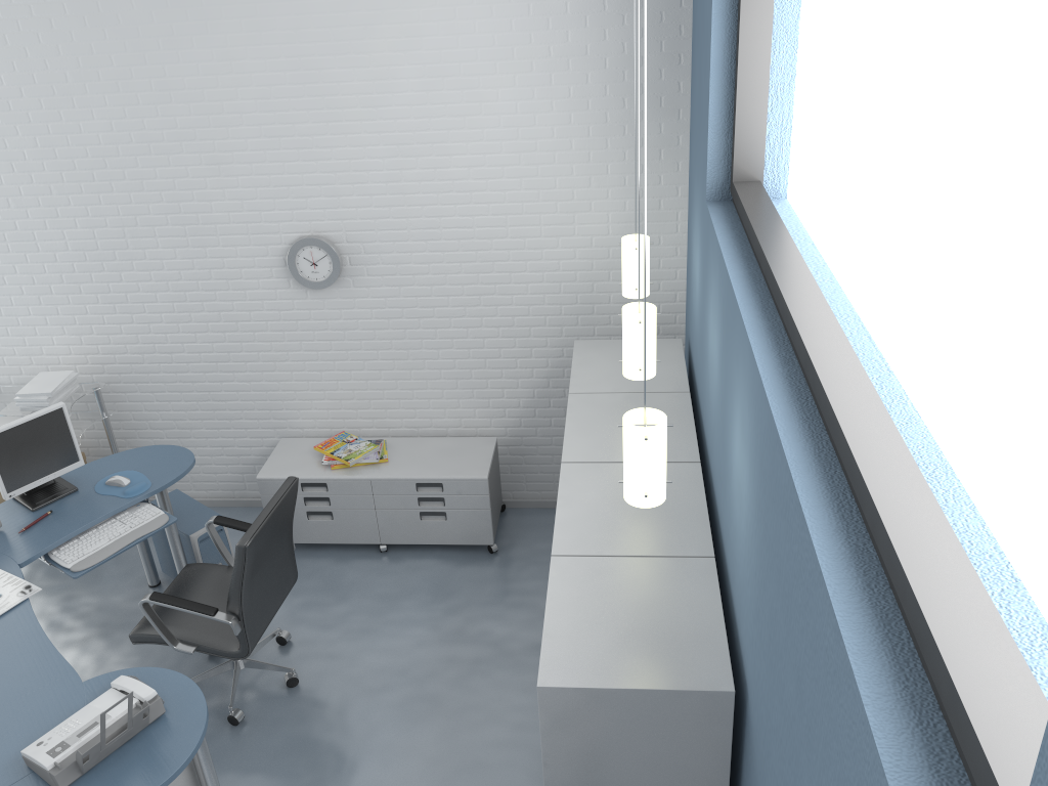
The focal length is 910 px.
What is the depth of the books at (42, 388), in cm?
488.1
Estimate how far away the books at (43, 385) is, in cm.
487.1
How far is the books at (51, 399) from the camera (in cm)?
490.5
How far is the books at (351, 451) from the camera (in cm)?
488.1
